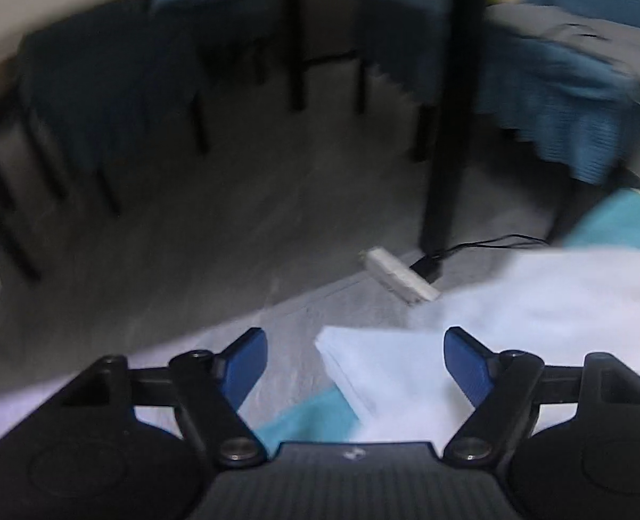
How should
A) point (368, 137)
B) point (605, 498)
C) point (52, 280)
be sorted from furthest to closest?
point (368, 137)
point (52, 280)
point (605, 498)

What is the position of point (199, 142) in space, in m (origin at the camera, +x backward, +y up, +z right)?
(-1.101, 0.341, -0.360)

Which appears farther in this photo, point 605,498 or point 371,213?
point 371,213

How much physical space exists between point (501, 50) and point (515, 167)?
0.405m

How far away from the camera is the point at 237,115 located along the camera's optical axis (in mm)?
1275

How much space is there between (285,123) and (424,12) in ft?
1.937

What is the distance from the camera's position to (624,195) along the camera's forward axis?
0.319 m

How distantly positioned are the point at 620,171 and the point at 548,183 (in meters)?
0.236

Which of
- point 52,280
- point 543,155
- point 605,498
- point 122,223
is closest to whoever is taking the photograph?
point 605,498

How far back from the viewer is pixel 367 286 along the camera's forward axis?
2.469 feet

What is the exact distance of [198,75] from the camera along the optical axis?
101.0cm

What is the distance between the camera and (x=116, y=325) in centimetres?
70.9

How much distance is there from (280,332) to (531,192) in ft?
2.333

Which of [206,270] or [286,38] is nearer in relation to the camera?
[206,270]

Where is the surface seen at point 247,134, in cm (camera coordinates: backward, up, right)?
(-118.0, 38.8, -23.1)

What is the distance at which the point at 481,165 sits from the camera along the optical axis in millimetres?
989

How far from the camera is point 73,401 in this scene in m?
0.071

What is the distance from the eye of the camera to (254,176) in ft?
3.353

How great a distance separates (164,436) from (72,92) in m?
0.912

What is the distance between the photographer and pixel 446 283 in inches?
29.63

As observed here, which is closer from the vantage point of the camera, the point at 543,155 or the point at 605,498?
the point at 605,498

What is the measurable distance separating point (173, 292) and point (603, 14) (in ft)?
4.034

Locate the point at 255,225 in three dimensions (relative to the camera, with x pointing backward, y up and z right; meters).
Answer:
(-0.885, 0.076, -0.145)
